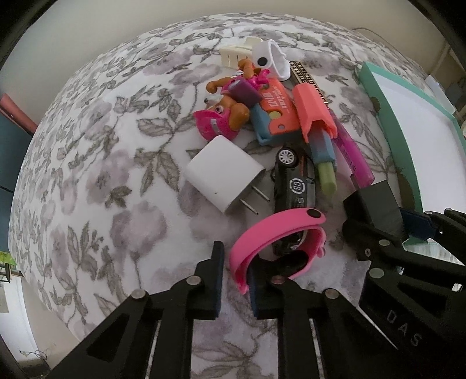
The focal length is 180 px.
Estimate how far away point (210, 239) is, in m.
0.132
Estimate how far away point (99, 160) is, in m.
0.170
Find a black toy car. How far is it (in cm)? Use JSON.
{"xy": [293, 178], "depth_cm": 10.6}
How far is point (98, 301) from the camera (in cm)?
12.6
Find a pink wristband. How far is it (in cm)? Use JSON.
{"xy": [282, 224], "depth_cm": 9.0}
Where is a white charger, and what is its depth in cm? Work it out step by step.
Position in the image: (224, 173)
Edge pixels: (211, 202), (251, 157)
Size in pixels = sqrt((251 - 211)**2 + (202 - 157)**2) = 60 px
Real size ~ 4.1 cm
Distance from the camera = focal length * real size / size in pixels = 180 * 4.1 / 60 = 12.3 cm
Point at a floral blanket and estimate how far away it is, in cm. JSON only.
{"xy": [107, 216], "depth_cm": 14.8}
